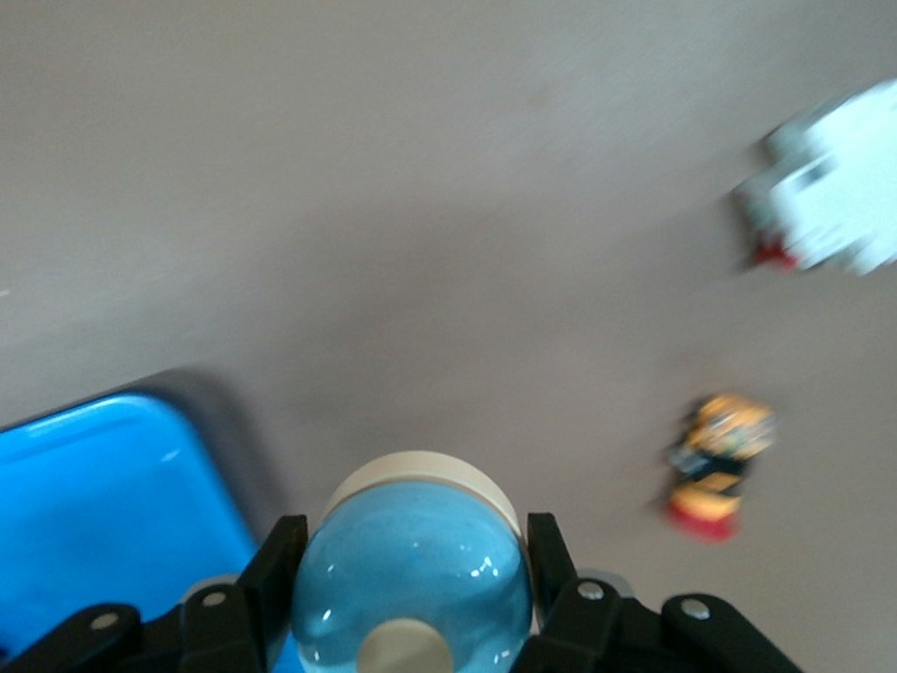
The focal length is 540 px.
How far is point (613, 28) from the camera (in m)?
0.264
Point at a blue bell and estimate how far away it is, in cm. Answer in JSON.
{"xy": [414, 568], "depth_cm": 12.1}
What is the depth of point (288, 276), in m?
0.305
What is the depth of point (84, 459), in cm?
33.7
